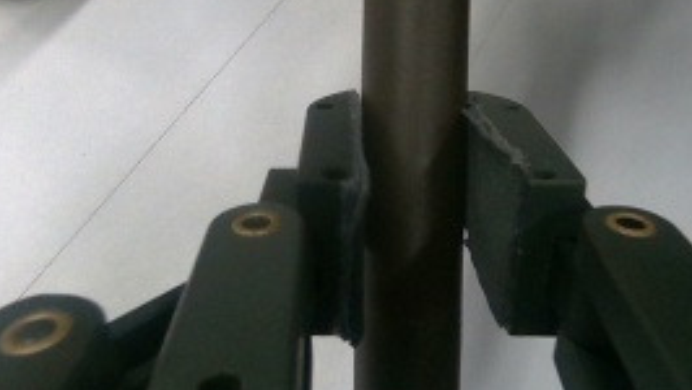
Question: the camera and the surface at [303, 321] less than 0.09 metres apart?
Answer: Yes

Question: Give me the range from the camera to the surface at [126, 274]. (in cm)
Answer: 19.8 centimetres

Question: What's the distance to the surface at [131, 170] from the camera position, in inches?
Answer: 8.6 inches

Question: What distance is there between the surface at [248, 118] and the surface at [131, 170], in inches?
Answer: 1.9 inches

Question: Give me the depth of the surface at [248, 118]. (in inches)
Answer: 9.0 inches

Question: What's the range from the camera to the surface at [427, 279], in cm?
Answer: 9.8 centimetres

